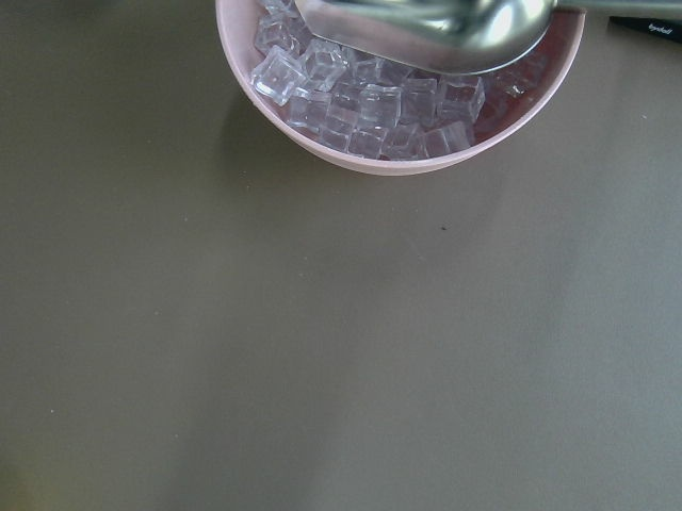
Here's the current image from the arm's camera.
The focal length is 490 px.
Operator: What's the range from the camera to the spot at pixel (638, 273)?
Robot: 0.331 m.
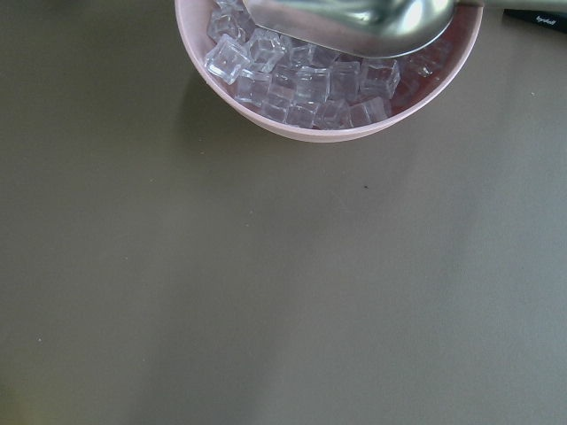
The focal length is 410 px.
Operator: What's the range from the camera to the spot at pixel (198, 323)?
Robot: 0.328 m.
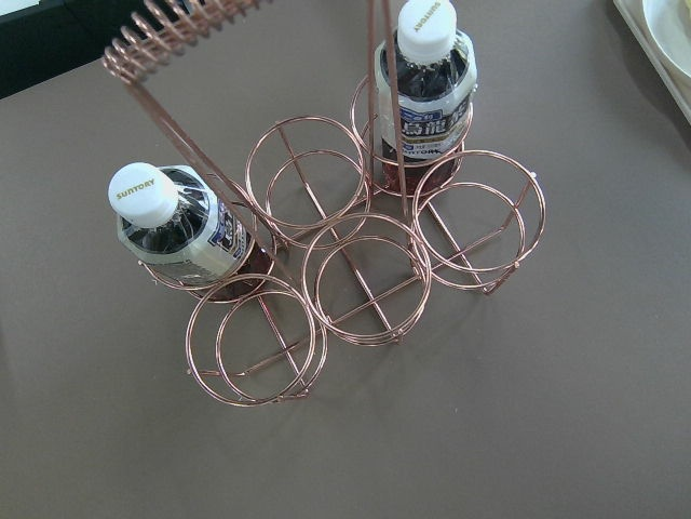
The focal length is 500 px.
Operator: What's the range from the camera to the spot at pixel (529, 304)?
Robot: 0.428 m.
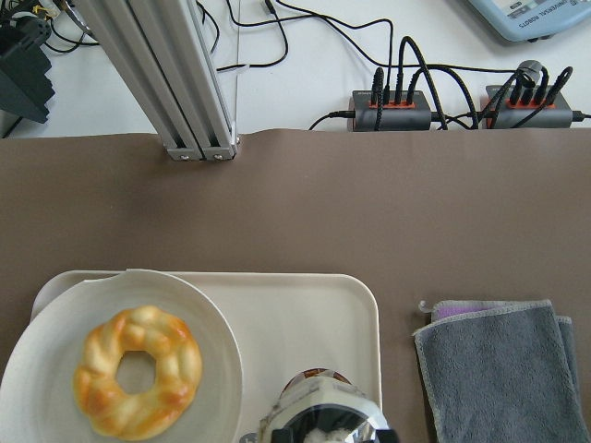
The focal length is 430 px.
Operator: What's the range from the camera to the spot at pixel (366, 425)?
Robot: 0.177 m.
